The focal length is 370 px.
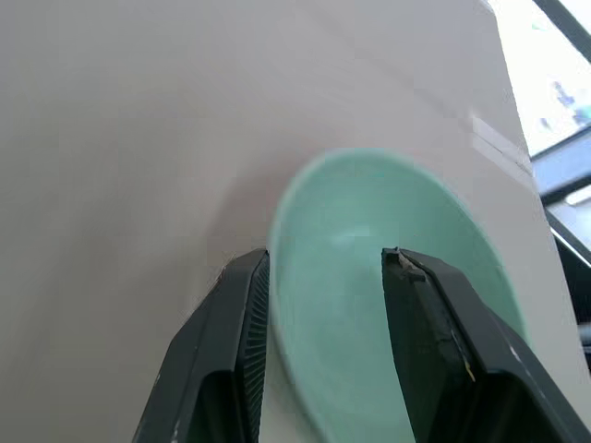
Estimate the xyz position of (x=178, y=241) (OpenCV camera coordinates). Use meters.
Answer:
(-0.048, 0.009, 0.157)

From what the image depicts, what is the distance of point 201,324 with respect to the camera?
0.218 ft

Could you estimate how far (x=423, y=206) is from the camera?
184 millimetres

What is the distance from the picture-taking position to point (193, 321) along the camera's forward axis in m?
0.067

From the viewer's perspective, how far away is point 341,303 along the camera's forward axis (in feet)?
0.524

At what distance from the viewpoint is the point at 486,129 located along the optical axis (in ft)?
1.338

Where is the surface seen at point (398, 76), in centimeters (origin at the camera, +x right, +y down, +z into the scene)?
(10.3, -13.8, 34.5)

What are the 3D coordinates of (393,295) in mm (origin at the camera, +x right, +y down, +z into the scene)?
(25, 18, 88)

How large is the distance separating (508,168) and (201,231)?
1.204ft

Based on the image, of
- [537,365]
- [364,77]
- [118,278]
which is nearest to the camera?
[537,365]

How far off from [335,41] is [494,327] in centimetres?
30.2

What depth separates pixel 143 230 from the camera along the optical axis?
151 millimetres

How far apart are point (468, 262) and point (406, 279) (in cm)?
12.5

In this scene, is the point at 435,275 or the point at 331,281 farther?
the point at 331,281

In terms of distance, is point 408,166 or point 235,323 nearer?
point 235,323

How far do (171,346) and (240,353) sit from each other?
0.49 inches

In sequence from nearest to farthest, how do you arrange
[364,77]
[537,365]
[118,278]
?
[537,365] → [118,278] → [364,77]

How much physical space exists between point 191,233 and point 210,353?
0.106 metres

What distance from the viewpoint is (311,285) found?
156 mm

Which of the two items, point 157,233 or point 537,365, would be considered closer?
point 537,365

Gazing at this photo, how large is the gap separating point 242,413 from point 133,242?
0.340 feet

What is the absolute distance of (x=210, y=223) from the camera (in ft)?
0.551

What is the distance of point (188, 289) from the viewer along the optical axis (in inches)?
5.90
